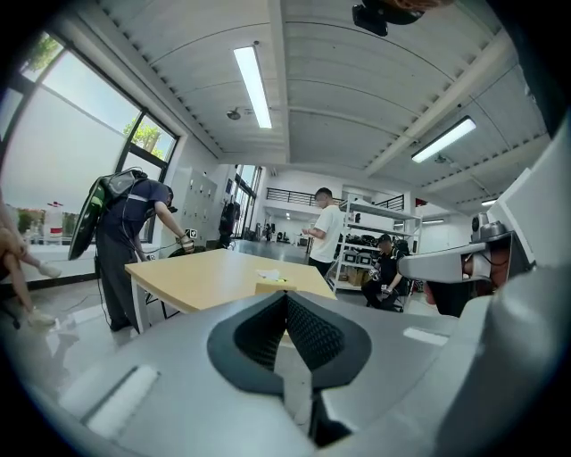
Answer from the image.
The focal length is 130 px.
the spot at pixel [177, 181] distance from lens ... 188 cm
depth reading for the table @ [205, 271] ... 65 cm
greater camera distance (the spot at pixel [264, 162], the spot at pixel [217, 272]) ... the spot at pixel [264, 162]
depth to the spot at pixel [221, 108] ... 164 cm
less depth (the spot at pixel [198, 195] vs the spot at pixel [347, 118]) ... the spot at pixel [347, 118]
